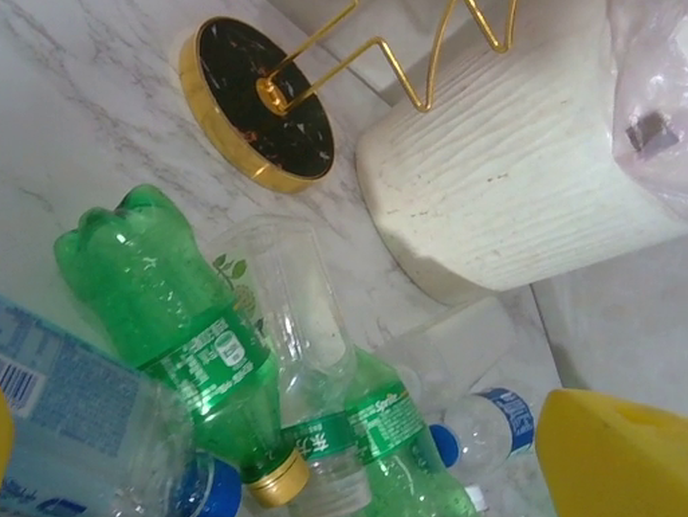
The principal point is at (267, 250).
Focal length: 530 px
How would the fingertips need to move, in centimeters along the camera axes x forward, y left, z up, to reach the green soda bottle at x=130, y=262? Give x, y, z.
(13.6, 6.1, 2.4)
